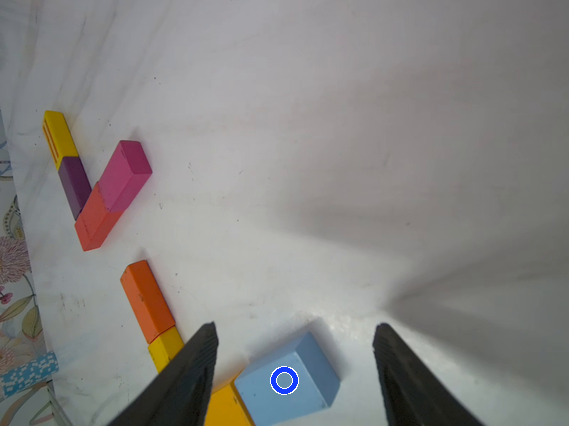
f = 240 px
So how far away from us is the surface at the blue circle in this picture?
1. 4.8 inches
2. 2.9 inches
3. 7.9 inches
1.
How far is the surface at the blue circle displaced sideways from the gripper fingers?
left by 0.2 inches
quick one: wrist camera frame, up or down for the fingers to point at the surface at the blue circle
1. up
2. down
2.
